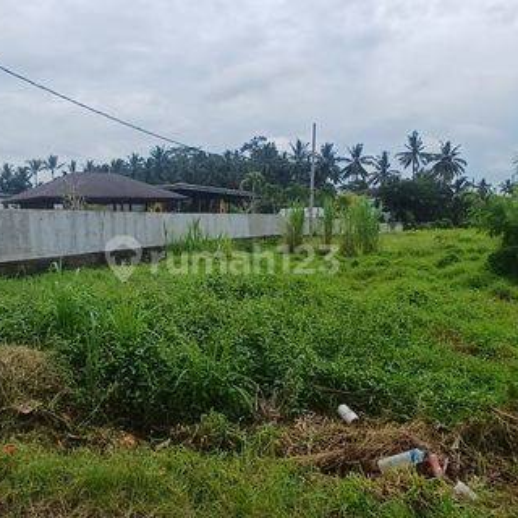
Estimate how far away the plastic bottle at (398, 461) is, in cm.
268.6
